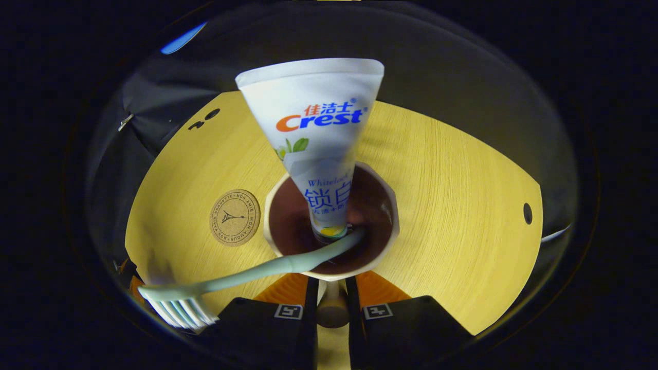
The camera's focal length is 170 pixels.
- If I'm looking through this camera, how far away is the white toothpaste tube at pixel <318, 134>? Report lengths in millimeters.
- I'd estimate 55 millimeters.
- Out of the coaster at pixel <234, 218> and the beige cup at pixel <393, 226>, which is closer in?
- The beige cup is nearer the lens.
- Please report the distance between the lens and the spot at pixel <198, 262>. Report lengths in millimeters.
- About 175 millimeters.
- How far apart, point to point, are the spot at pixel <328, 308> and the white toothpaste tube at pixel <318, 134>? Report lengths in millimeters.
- 97 millimeters
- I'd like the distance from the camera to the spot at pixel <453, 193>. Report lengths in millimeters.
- It's 188 millimeters away.
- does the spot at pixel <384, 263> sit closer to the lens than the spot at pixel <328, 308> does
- No
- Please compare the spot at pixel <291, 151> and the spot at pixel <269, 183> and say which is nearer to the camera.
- It's the spot at pixel <291, 151>.
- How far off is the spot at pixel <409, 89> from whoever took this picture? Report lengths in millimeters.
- I'd say 213 millimeters.
